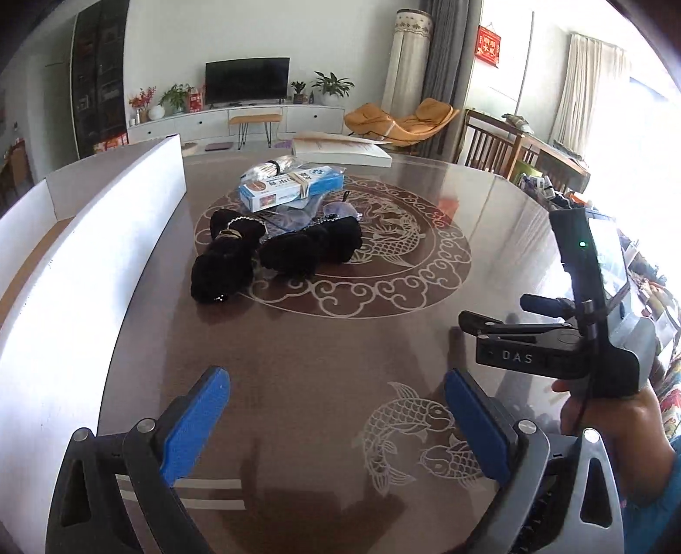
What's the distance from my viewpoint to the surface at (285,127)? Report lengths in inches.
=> 96.9 inches
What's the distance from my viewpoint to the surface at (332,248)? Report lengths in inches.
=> 10.0 inches
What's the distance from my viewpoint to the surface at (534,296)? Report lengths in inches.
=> 9.1 inches
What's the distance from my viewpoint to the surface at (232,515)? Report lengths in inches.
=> 3.8 inches
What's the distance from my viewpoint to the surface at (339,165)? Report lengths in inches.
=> 20.2 inches
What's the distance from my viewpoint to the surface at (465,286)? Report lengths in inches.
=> 10.7 inches
